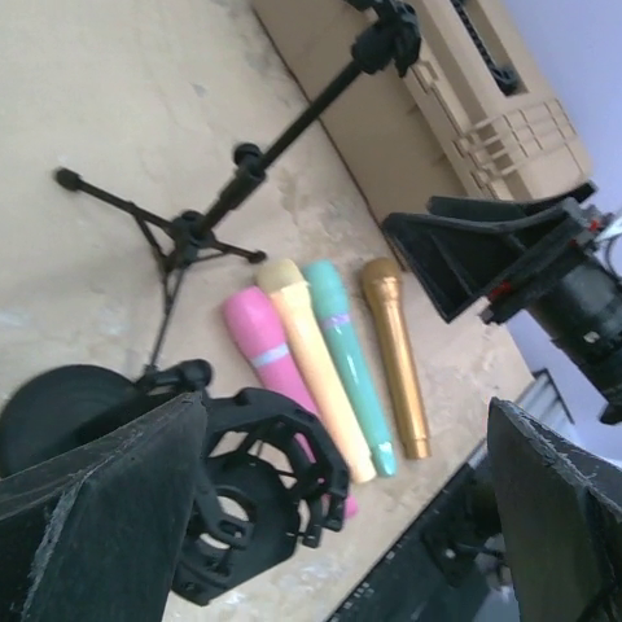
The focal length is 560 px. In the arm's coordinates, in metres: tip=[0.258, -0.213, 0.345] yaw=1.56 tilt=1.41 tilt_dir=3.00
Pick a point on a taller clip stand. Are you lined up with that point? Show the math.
Taller clip stand: pixel (389, 44)
Spot straight below the gripper: (36, 539)
Offset right in the picture ≈ 0.043 m
Offset up in the picture ≈ 0.225 m
Picture right, in the arm's axes = (cos(yaw), sin(yaw)) = (cos(1.56), sin(1.56)) = (0.011, 1.000)
Picture up, in the arm's axes = (-sin(yaw), cos(yaw)) = (-1.000, 0.011)
Move = offset right · picture right + offset up · picture up = 0.043 · (0.011, 1.000) + 0.225 · (-1.000, 0.011) = (-0.225, 0.045) m
New position = tip + move = (0.258, -0.213) + (-0.225, 0.045) = (0.033, -0.168) m
Length of the move = √((-0.225)² + 0.045²) = 0.229 m
Lined up (within 0.02 m)? 0.229 ≥ 0.02, so no
